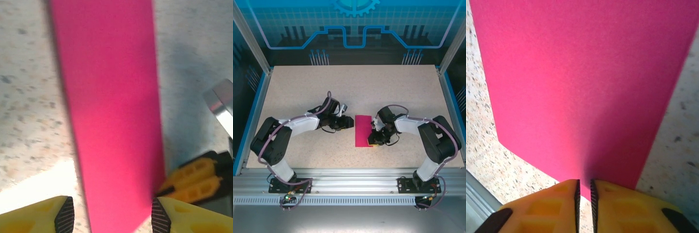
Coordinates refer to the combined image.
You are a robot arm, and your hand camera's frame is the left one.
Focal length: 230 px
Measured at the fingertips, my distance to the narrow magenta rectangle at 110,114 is 82 mm.
